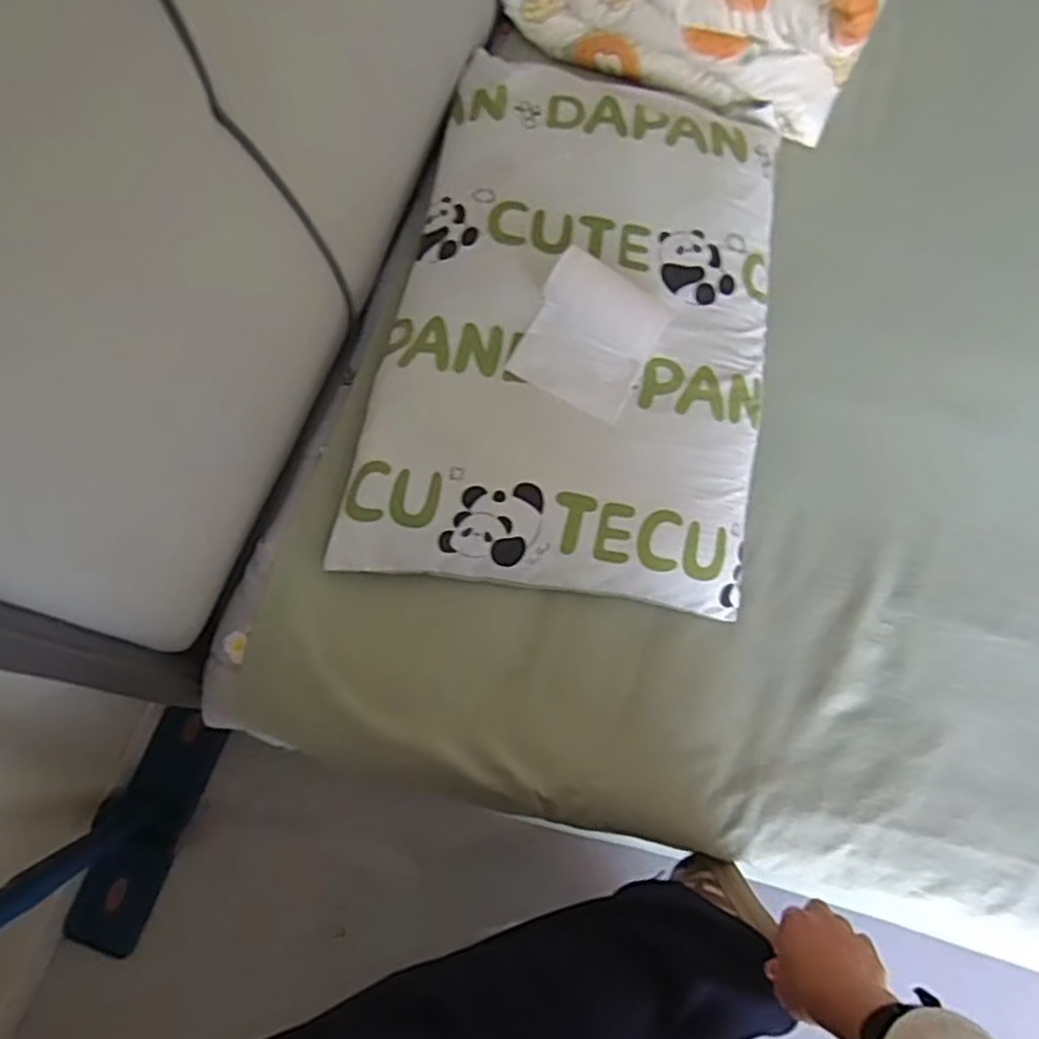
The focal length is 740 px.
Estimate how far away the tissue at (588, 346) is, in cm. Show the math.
Edge pixels: (622, 274), (557, 398)
True size ≈ 14.7 cm
Size in pixels = √((622 − 557)² + (398 − 274)²) = 140 px
Depth = focal length × true size ÷ size in pixels = 740 × 14.7 ÷ 140 = 77.7 cm
